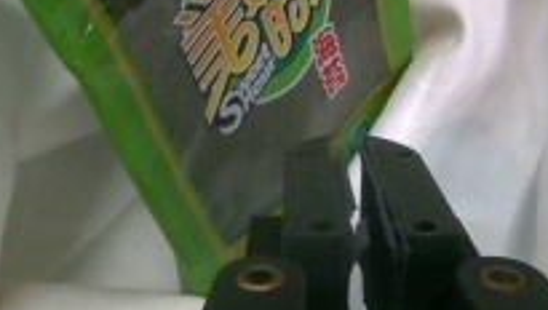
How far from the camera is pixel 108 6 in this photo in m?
0.10

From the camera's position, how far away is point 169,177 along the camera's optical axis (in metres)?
0.13

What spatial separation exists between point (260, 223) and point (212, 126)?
4.6 cm

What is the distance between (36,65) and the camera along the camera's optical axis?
0.14 metres

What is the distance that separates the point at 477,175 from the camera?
18.1 cm

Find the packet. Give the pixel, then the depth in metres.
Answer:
(260, 1), 0.133 metres

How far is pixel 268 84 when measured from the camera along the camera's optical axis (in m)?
0.14

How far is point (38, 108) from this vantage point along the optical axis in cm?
15.5

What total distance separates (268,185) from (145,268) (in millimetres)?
46

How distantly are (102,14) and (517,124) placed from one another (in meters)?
0.14

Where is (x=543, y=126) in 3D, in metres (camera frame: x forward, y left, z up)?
(0.187, -0.089, 0.009)

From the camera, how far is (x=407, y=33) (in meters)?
0.18

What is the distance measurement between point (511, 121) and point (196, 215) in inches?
4.45

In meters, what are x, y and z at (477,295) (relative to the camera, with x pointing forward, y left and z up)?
(0.068, -0.024, -0.017)

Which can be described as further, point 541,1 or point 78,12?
point 541,1

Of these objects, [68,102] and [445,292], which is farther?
[68,102]

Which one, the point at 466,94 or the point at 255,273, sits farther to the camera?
the point at 466,94

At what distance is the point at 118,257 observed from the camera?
170 millimetres
